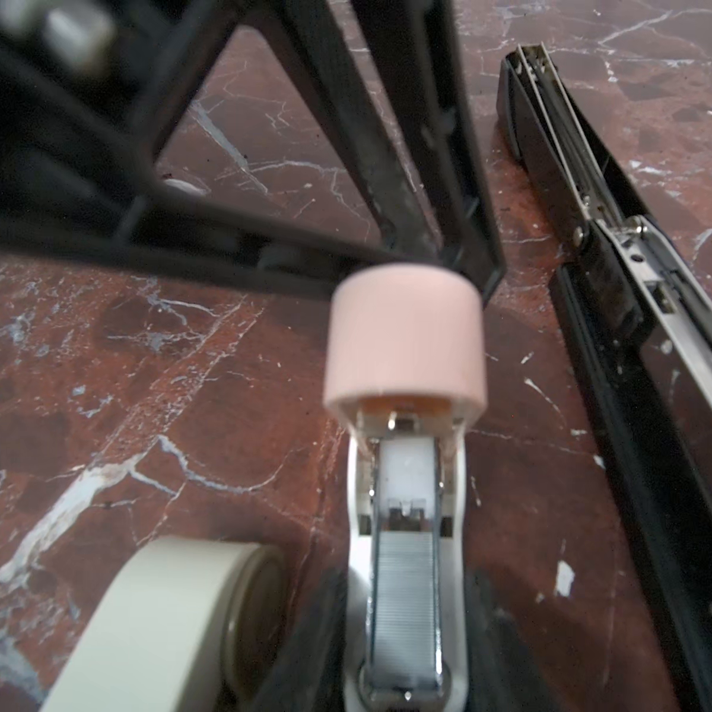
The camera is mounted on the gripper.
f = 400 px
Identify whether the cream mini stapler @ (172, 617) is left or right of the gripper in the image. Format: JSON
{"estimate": "left"}

